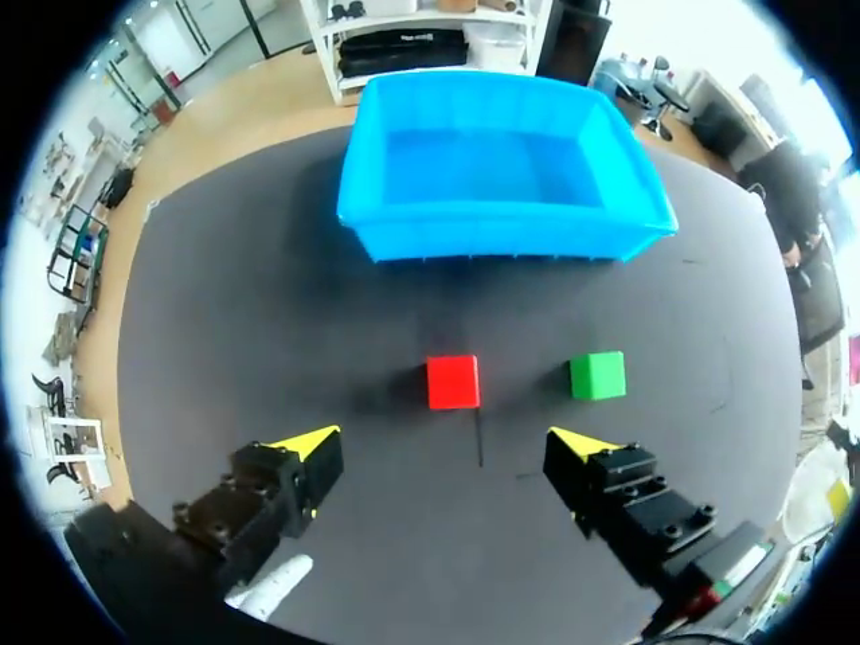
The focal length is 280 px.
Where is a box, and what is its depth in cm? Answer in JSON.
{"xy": [497, 237], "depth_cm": 17.6}
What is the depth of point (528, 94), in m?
0.188
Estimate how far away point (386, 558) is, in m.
0.163
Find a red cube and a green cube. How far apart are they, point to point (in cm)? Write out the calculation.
Red cube: pixel (454, 383), depth ≈ 16.4 cm
Green cube: pixel (598, 375), depth ≈ 16.2 cm
Gap in the image plane ≈ 9.4 cm
Depth gap = 16.4 − 16.2 = 0.2 cm
Distance = √(gap in the image plane² + depth gap²) = √(9.4² + 0.2²) = 9.4 cm
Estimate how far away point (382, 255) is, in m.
0.199
